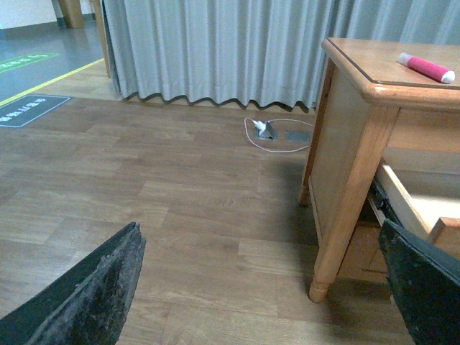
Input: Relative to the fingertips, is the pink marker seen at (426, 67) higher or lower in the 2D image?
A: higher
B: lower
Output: A
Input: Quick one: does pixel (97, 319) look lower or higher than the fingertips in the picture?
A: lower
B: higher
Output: A
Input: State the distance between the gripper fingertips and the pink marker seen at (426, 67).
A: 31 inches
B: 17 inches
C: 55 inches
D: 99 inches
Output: B
